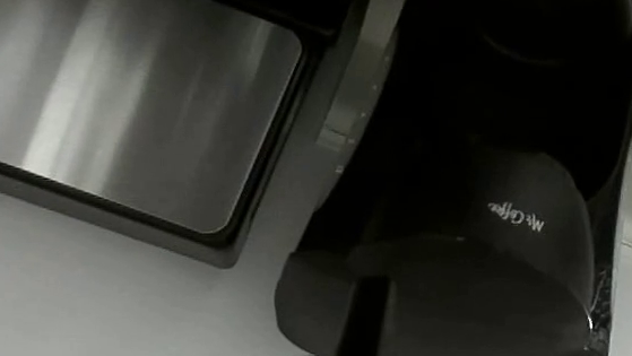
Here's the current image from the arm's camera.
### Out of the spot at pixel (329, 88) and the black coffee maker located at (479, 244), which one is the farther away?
That would be the spot at pixel (329, 88).

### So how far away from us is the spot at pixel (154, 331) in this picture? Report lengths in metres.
0.642 m, roughly.

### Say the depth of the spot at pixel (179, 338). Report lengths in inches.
Estimated at 25.3 in.

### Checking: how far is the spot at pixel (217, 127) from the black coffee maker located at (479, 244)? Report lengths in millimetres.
I get 238 mm.

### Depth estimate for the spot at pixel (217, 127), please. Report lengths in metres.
Roughly 0.591 m.

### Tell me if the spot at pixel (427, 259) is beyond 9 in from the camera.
yes

